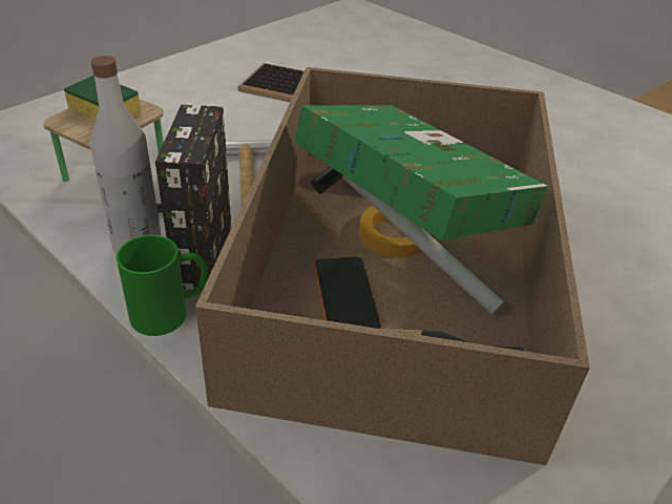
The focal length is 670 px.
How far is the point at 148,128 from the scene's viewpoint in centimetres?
130.1

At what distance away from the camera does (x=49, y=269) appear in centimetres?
205.1

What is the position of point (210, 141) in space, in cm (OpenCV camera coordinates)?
(-16.3, -14.4, 86.0)

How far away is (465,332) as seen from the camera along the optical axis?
0.916 metres

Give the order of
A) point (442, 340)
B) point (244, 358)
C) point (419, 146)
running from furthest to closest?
1. point (419, 146)
2. point (244, 358)
3. point (442, 340)

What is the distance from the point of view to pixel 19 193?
111.7cm

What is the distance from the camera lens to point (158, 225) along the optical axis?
1004mm

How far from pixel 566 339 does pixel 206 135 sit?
50.6 centimetres

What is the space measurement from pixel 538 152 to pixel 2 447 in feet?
4.508

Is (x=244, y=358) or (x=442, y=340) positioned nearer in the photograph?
(x=442, y=340)

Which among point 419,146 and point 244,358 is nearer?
point 244,358

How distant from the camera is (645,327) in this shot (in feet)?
3.099

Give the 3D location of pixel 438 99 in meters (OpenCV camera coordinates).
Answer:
(0.174, -0.260, 1.141)

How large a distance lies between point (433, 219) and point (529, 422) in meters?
0.249

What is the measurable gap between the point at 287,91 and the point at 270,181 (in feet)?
1.720

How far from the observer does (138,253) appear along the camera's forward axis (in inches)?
34.64

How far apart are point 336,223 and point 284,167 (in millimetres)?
132

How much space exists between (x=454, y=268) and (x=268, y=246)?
10.76 inches

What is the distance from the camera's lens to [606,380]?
867mm

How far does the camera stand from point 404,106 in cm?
115.9

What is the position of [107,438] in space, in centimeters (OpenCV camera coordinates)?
(-55.5, 45.2, 160.1)

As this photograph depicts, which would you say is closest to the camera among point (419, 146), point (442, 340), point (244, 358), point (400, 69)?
point (442, 340)
